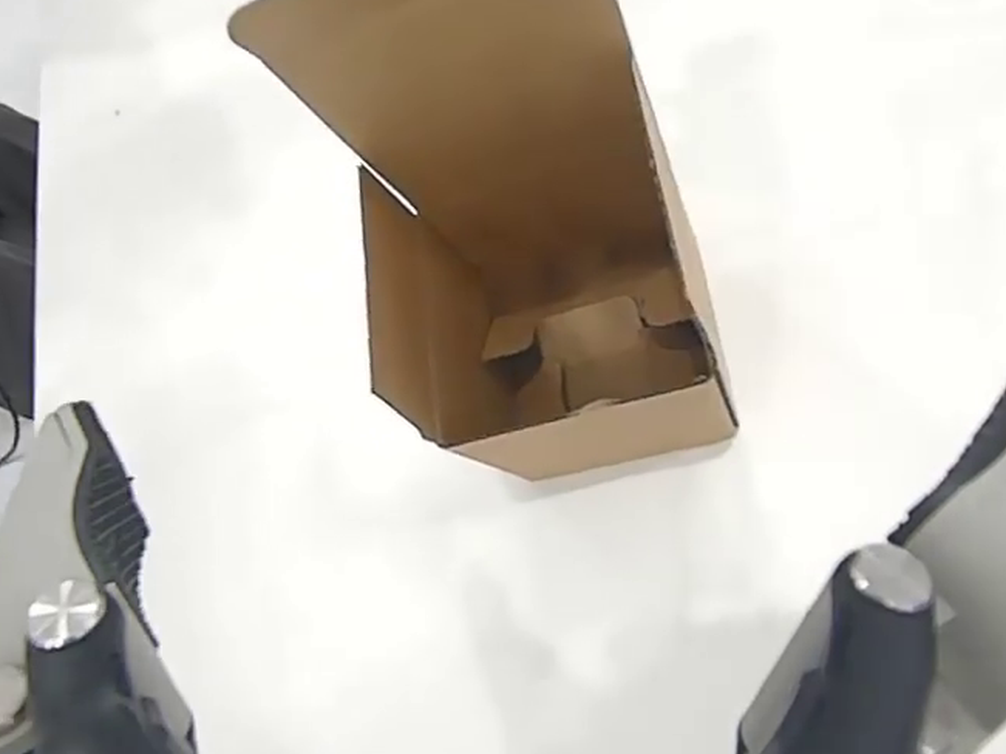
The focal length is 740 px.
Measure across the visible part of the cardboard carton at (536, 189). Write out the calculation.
True size ≈ 10.1 cm
Edges: (365, 258), (661, 140)
Size in the image = √((661 − 365)² + (258 − 140)²) = 319 px
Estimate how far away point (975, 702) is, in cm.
7.3
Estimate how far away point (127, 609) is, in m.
0.09
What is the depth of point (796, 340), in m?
0.27
